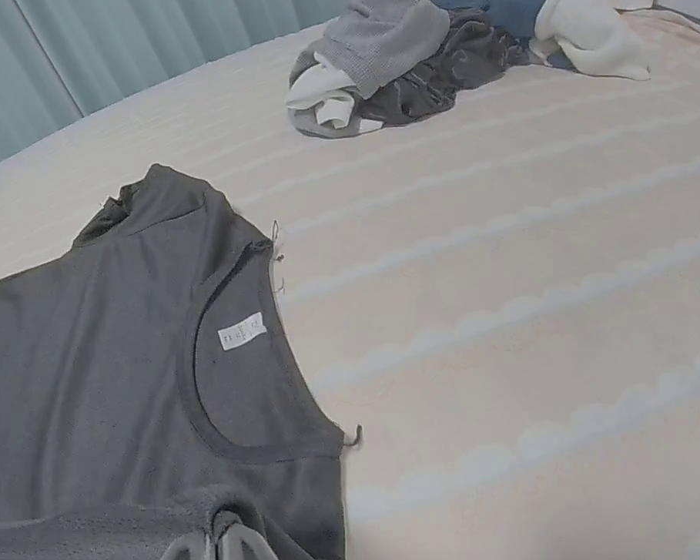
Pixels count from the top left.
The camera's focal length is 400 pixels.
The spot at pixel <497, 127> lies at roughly forty-two centimetres from the camera.
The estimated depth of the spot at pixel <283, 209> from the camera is thirty-seven centimetres.
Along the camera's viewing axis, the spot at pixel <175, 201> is forty-one centimetres out.
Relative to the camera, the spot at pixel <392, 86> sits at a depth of forty-four centimetres.
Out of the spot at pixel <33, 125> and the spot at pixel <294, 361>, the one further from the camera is the spot at pixel <33, 125>.
